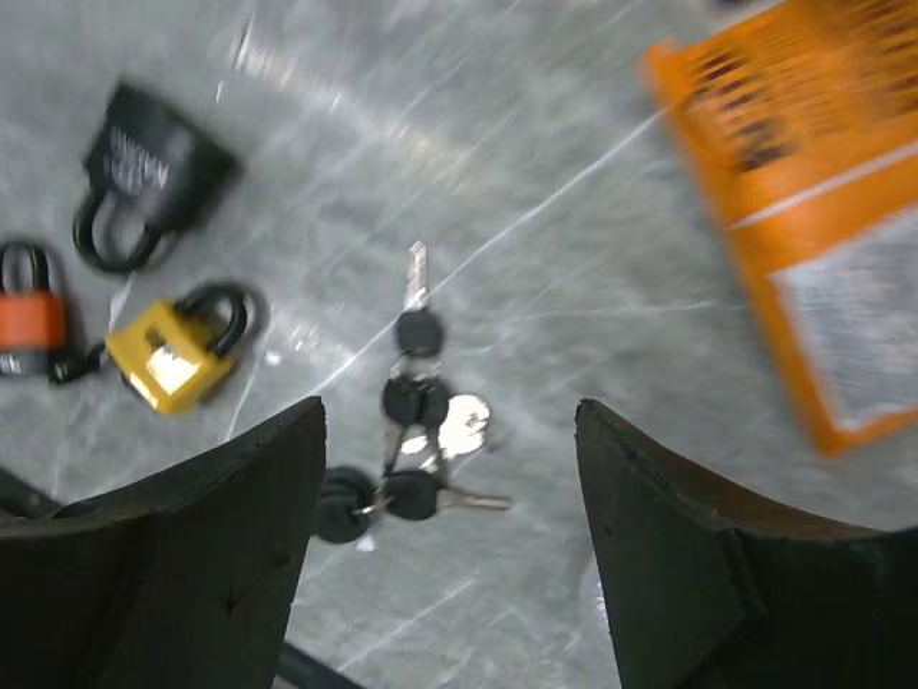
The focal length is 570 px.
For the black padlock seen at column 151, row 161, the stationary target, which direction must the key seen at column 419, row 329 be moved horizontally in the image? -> left
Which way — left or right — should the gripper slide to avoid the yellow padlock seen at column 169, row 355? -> right
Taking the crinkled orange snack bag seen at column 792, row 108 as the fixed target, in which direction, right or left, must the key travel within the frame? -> right
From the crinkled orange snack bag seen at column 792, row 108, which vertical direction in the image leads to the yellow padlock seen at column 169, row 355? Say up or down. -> down
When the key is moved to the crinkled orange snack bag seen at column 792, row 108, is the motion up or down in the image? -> up
